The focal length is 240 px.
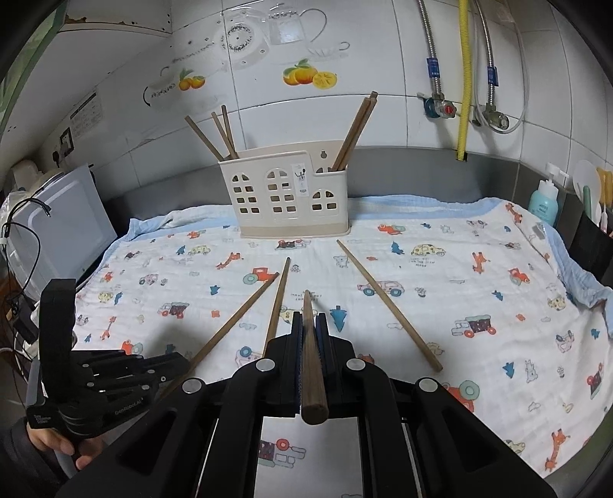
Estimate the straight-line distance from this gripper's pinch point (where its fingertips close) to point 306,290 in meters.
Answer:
0.157

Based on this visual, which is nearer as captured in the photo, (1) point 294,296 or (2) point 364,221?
(1) point 294,296

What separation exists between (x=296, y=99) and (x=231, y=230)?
288mm

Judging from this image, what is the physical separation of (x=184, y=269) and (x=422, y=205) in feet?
1.527

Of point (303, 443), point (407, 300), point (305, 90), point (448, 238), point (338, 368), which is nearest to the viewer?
point (338, 368)

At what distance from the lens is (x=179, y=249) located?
0.411 meters

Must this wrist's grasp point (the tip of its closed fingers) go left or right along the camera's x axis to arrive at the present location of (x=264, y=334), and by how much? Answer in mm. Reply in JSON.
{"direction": "left", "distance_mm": 46}

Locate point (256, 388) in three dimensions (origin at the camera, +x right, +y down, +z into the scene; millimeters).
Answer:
(-16, 40, 66)

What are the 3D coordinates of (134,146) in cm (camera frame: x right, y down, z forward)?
(-43.8, -29.1, 43.0)

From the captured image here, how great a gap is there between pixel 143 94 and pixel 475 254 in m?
0.747

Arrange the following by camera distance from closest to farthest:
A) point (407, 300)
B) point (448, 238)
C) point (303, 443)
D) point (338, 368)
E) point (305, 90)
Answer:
point (338, 368) < point (303, 443) < point (407, 300) < point (448, 238) < point (305, 90)

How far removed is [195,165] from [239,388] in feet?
1.752

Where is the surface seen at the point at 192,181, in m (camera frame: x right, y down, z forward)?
(-0.252, -0.178, 0.463)

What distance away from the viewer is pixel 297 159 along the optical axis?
0.303 m

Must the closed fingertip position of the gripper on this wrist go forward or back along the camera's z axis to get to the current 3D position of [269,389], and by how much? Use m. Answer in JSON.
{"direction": "back", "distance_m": 0.060}

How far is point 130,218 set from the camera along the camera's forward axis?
0.533 m

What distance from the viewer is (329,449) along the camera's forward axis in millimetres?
142

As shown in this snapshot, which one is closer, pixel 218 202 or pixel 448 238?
pixel 448 238

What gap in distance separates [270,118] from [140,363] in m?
0.455

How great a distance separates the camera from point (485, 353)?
0.176 meters

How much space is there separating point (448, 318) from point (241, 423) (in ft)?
0.808

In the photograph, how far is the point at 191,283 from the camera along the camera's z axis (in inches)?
12.91

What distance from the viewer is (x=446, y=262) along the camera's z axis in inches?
11.45

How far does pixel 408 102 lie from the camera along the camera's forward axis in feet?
1.155

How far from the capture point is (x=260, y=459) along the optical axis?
0.137 m

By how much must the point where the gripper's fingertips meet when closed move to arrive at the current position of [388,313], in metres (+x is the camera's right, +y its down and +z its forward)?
(0.090, 0.022, 0.114)
